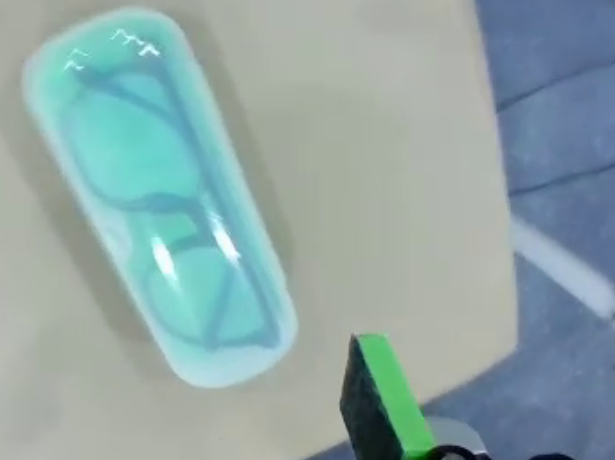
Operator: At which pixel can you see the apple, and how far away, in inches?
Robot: Not visible
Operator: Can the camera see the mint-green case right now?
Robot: Yep
